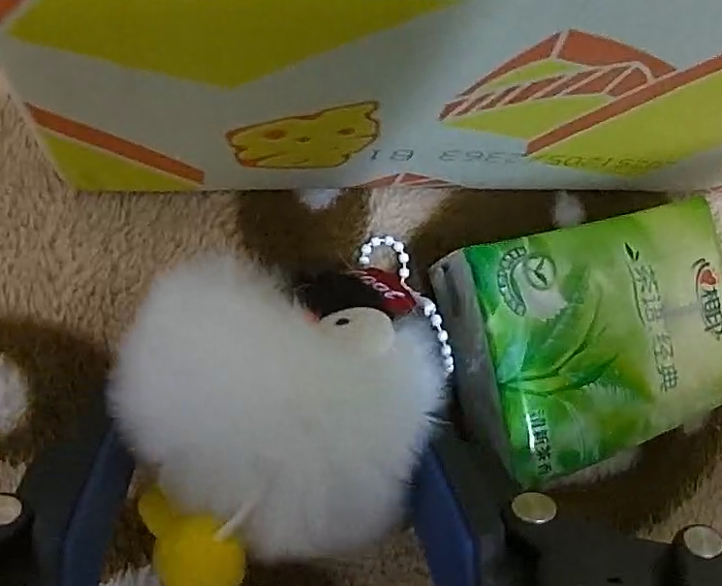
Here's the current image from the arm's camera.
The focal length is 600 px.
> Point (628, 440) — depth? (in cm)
Maybe 12 cm.
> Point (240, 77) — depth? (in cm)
Maybe 8 cm.
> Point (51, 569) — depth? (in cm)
Maybe 6 cm.
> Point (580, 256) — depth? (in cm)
Maybe 12 cm.
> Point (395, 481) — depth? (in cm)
Maybe 9 cm.
